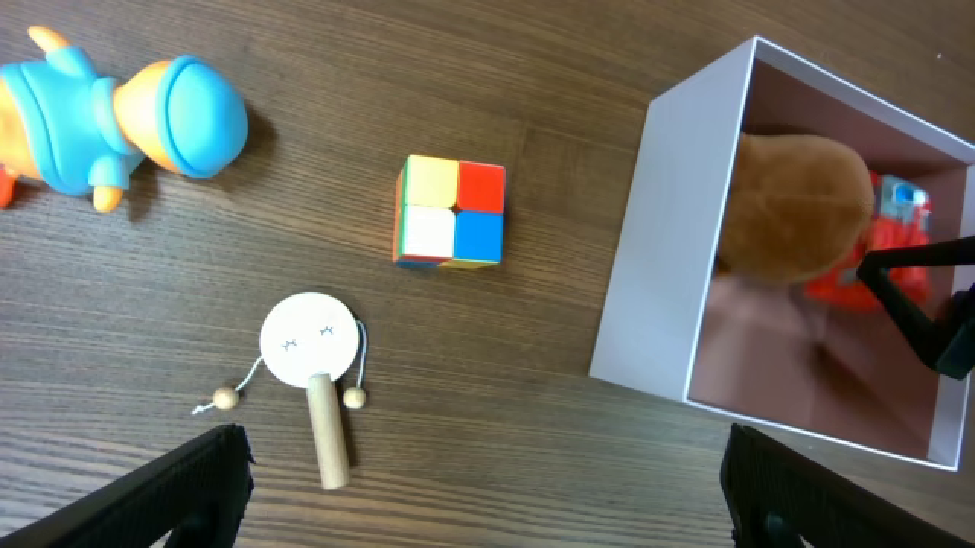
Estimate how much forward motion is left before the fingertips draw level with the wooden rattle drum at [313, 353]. 0.145 m
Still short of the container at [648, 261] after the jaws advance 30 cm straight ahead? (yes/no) No
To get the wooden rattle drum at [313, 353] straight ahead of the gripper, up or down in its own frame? Down
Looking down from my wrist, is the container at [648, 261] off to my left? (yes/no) No
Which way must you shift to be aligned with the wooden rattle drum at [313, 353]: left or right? Left
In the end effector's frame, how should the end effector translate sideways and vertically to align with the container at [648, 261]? Right 0.093 m, down 0.046 m
